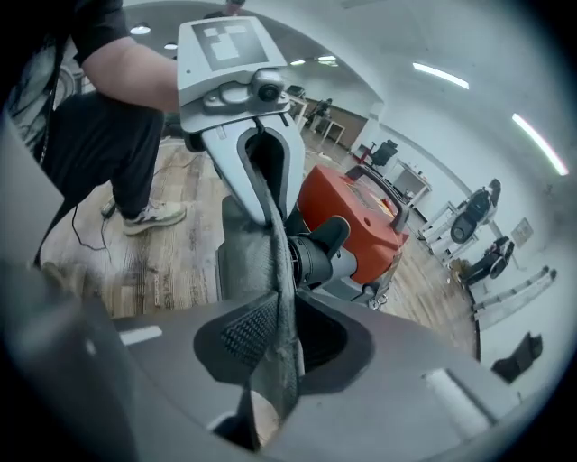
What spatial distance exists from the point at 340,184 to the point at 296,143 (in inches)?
3.72

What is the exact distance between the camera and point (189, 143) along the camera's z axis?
106 millimetres

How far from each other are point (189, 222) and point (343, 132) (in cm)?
544.7

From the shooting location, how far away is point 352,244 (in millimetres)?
161

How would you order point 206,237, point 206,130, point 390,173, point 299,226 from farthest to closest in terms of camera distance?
point 390,173 → point 206,237 → point 299,226 → point 206,130

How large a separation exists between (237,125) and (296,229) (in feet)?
0.512

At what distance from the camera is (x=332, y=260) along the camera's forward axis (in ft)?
0.487

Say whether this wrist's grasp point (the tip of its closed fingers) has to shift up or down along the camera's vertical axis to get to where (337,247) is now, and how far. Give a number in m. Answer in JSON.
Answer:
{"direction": "up", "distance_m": 0.030}

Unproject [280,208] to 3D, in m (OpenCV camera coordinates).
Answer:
(-0.008, -0.016, 0.134)

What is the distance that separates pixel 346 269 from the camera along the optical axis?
6.41 inches

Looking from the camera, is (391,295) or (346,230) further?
(391,295)

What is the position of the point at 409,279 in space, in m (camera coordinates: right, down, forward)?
(1.024, 0.459, 0.883)

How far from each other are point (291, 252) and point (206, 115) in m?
0.151

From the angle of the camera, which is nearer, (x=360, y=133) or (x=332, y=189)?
(x=332, y=189)

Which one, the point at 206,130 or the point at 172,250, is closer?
the point at 206,130

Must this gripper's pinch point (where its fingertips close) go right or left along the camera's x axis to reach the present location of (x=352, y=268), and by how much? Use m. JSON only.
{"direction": "right", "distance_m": 0.091}

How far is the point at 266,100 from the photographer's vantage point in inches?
3.84

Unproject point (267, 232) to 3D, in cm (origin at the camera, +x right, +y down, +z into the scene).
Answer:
(-2.1, 0.7, 13.1)

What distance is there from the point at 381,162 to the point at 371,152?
0.828 m

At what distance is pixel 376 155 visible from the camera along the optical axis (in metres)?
2.955

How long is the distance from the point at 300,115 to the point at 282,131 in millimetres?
3322

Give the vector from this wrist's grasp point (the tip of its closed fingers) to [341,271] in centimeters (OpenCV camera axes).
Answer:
(7.2, 0.4, 5.2)

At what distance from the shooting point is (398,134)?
9.167ft

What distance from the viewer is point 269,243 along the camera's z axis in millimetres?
123

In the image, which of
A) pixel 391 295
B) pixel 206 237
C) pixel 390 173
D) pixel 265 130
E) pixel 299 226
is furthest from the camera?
pixel 390 173

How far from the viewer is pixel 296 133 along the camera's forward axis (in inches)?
5.14

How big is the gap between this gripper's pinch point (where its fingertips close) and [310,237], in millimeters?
72
